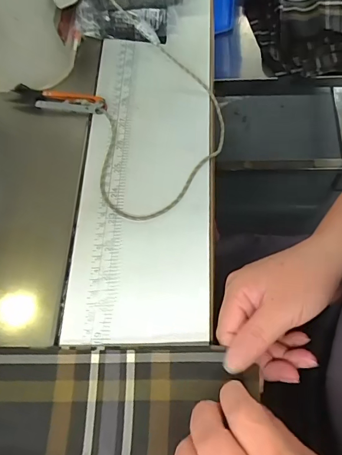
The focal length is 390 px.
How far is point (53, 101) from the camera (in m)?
0.39
